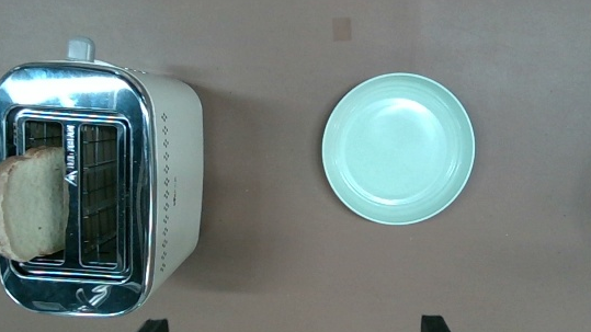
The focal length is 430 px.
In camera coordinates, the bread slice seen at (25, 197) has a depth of 381 mm.
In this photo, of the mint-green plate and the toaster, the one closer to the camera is the toaster.
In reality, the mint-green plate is 198 mm wide.
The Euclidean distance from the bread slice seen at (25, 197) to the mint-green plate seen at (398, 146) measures 417 mm.
